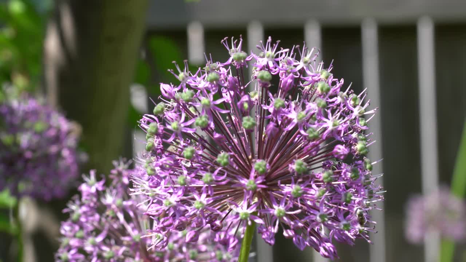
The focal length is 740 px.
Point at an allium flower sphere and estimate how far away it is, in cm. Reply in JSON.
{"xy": [261, 151], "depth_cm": 30.5}
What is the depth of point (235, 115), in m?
0.311
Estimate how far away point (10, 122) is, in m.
0.428
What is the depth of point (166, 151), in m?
0.300
